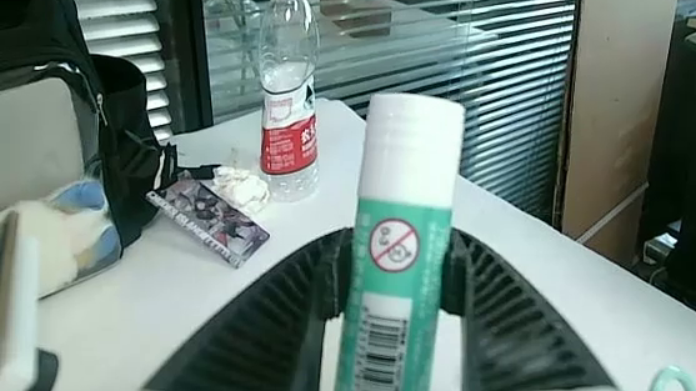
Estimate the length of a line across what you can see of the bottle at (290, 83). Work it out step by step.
Physical size ≈ 5.0 cm
Opposite edges: (261, 83), (313, 83)
Size in the image = 313 - 261 = 52 px
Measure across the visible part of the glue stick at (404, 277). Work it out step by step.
Physical size ≈ 2.0 cm
Opposite edges: (353, 271), (439, 282)
Size in the image = sqrt((439 - 353)^2 + (282 - 271)^2) = 87 px
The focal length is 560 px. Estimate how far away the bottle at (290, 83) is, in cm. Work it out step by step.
Depth = focal length * physical size / size in the image = 560 * 5.0 / 52 = 53.8 cm
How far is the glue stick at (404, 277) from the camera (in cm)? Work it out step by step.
Depth = focal length * physical size / size in the image = 560 * 2.0 / 87 = 12.9 cm
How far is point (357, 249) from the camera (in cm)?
13.1
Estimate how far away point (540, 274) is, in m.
0.49
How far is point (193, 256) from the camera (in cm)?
47.6
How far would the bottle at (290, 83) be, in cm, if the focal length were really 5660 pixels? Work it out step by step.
Depth = focal length * physical size / size in the image = 5660 * 5.0 / 52 = 544.2 cm
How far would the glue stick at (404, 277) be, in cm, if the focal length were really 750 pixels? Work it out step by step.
Depth = focal length * physical size / size in the image = 750 * 2.0 / 87 = 17.2 cm
